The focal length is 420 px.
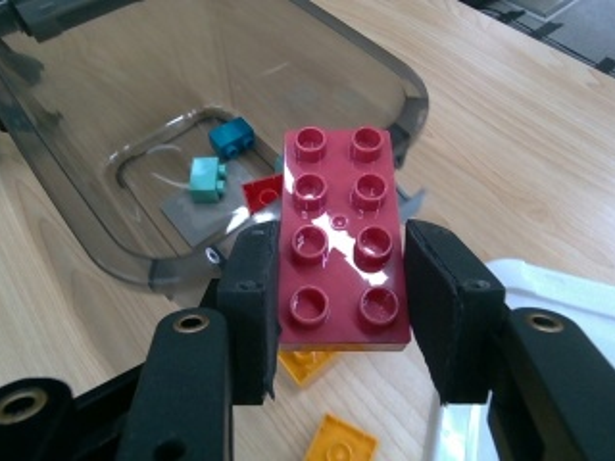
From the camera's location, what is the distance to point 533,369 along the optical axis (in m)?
0.059

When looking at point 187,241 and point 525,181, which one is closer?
point 187,241

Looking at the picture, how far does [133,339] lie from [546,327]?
252 millimetres

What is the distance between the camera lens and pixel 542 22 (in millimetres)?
1544

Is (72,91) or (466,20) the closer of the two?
(72,91)

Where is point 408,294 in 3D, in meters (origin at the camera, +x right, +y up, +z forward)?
(0.023, -0.015, 0.097)

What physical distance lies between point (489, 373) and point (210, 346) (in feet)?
0.162

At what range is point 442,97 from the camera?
0.379 m

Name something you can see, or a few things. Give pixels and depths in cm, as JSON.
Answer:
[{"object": "red brick", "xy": [341, 239], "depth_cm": 11.2}]

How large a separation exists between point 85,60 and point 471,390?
321mm

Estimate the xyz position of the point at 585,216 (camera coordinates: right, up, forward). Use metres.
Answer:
(0.205, 0.011, 0.306)

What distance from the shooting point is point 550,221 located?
11.95 inches

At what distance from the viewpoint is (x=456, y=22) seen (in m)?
0.442

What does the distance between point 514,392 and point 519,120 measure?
0.351m

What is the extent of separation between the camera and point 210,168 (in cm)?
30.9

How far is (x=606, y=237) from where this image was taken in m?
0.296

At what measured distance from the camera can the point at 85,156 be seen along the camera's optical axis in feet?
1.080

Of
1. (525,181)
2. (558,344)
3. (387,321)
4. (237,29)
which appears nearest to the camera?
(558,344)
